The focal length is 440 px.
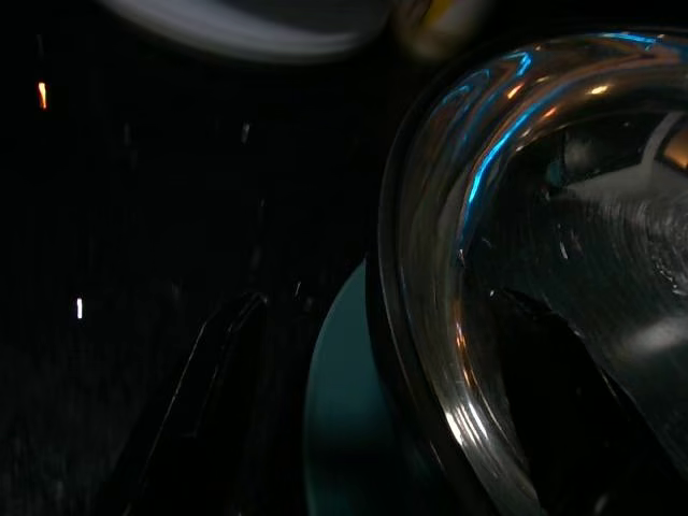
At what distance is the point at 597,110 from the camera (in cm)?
14.9

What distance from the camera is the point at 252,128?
234mm

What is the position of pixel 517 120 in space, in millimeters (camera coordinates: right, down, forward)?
(55, -44, 142)

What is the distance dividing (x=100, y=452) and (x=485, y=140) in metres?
0.15

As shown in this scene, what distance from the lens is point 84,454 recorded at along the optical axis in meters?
0.13

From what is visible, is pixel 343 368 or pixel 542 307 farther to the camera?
pixel 343 368

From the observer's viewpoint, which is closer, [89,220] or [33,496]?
[33,496]

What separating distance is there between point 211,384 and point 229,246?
120mm

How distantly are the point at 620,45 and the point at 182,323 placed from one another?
0.18 metres

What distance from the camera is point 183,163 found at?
8.09 inches

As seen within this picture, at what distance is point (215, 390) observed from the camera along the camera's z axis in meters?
0.07

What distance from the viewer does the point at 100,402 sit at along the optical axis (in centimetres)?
13.9

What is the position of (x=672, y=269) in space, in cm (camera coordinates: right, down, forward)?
(11.1, 0.5, 14.7)

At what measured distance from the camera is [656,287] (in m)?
0.15

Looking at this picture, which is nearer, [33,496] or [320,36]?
[33,496]

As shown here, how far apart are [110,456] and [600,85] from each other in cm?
19.8

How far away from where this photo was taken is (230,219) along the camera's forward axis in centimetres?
19.6

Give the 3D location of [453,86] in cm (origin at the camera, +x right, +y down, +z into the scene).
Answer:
(3.2, -5.2, 13.3)

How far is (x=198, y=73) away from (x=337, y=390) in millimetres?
196

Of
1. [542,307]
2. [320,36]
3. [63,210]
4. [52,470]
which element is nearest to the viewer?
[542,307]

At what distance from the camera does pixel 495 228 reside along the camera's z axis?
144 mm

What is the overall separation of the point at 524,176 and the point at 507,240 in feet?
0.07

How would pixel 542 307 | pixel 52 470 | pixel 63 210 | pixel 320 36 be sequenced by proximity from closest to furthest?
1. pixel 542 307
2. pixel 52 470
3. pixel 63 210
4. pixel 320 36
